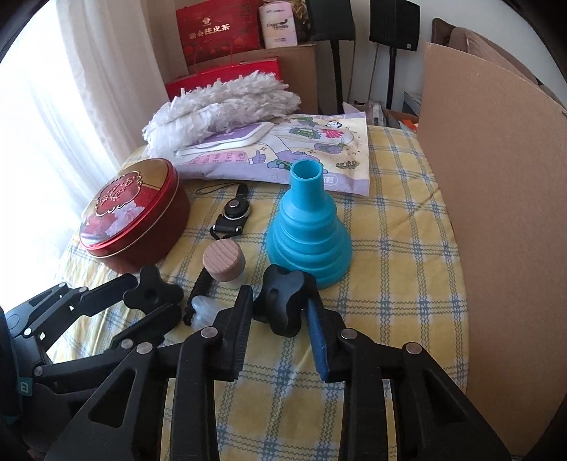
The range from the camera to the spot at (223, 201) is 19 centimetres.
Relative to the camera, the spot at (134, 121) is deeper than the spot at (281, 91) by 12 centimetres.
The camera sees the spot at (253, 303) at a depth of 12 centimetres.
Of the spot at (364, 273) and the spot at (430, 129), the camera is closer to the spot at (364, 273).
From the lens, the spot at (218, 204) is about 19 centimetres away.
